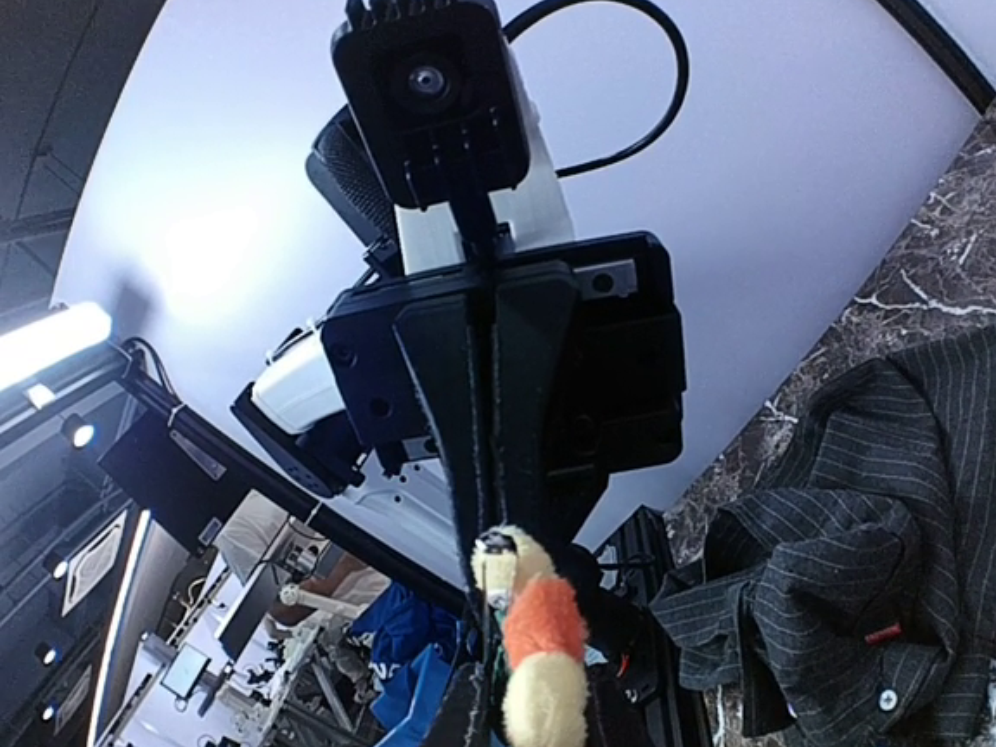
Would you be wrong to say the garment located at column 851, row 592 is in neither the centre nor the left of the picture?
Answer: no
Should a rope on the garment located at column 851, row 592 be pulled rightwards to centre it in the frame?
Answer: no
